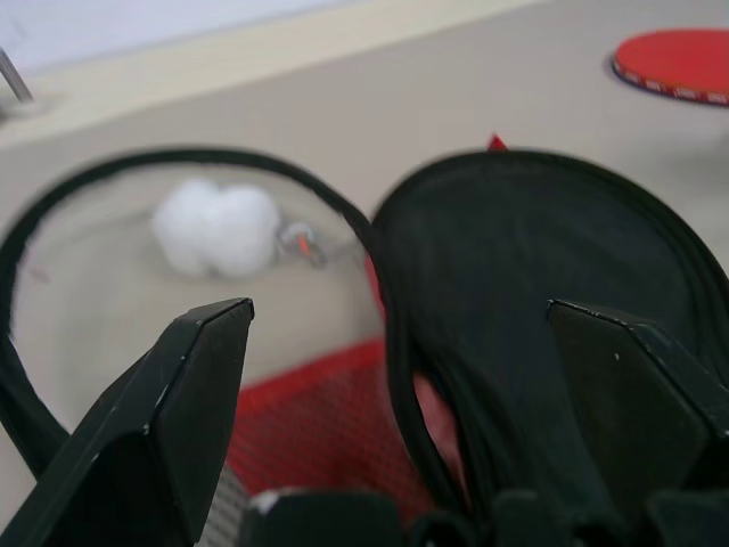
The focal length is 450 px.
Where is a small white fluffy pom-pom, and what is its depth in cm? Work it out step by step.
Pixel: (178, 219)
Edges: (176, 271), (190, 179)
Apparent size = sqrt((190 - 176)^2 + (271 - 179)^2) = 93 px
Physical size: about 4.6 cm
Depth = focal length * physical size / apparent size = 450 * 4.6 / 93 = 22.3 cm
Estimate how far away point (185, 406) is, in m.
0.065
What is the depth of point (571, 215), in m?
0.249
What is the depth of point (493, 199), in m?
0.262
